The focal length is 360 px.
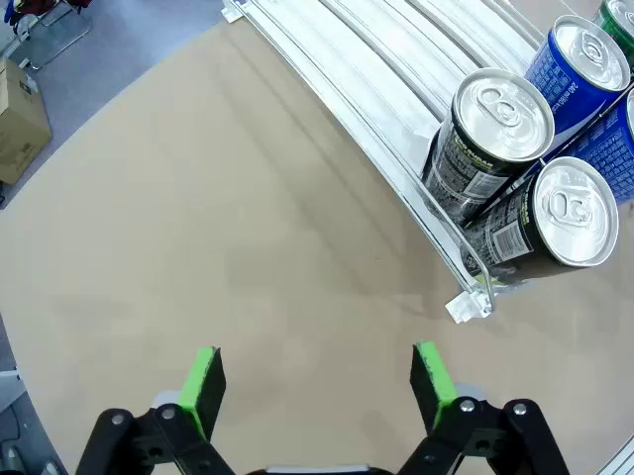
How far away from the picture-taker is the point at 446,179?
0.191m

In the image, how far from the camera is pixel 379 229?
10.51 inches

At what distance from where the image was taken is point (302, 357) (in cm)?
25.7

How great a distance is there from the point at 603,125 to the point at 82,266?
41.9 centimetres

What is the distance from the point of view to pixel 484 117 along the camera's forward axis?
141 mm

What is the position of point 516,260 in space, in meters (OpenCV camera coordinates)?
(0.102, 0.010, 0.164)

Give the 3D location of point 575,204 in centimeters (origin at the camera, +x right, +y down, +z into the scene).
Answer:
(11.5, -1.6, 13.0)

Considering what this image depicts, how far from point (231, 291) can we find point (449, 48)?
0.943ft

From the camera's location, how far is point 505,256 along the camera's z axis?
6.80 inches

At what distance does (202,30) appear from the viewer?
56.62 inches

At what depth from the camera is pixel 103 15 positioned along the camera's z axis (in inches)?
62.63

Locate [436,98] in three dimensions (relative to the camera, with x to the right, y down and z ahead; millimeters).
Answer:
(99, -120, 273)

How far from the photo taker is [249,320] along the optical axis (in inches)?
10.48

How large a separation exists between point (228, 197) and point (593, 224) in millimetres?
255

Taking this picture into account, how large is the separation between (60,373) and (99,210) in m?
0.173

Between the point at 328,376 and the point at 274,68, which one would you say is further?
the point at 274,68

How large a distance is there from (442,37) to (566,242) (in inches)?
9.76

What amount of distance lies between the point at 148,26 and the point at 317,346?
77.08 inches

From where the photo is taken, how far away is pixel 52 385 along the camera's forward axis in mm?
275

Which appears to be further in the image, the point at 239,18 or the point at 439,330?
the point at 239,18

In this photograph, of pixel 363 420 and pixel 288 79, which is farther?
pixel 288 79
